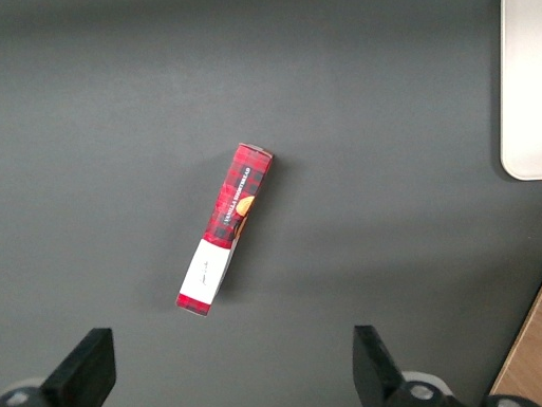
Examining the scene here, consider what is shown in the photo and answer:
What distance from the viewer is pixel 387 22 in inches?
20.67

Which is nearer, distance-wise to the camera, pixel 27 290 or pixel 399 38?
pixel 399 38

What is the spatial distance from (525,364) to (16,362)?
0.72 meters

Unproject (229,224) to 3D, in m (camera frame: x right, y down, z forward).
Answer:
(-0.049, 0.025, 0.482)

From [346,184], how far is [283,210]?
92 millimetres

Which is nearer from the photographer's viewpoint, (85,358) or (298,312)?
(85,358)

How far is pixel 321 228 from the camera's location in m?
0.57

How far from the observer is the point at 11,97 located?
54.0cm

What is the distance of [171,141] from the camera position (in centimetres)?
54.9

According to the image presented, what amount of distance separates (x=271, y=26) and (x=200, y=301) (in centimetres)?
35.9

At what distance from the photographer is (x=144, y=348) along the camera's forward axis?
0.59 m

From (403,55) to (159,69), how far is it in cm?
32.0

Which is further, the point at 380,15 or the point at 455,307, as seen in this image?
the point at 455,307

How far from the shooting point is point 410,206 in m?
0.56

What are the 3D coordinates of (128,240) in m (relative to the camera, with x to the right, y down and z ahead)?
(-0.200, 0.052, 0.570)

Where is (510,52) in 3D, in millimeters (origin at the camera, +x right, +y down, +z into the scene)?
(309, -195, 530)

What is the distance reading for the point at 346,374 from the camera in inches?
24.14

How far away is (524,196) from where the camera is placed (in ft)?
1.83

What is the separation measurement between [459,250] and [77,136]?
0.54m

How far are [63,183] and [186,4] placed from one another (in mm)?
292

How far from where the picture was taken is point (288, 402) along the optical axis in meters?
0.61

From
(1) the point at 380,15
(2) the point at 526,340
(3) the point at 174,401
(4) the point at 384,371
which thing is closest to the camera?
(4) the point at 384,371

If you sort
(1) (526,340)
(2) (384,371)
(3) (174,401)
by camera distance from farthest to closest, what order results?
(3) (174,401) > (1) (526,340) > (2) (384,371)
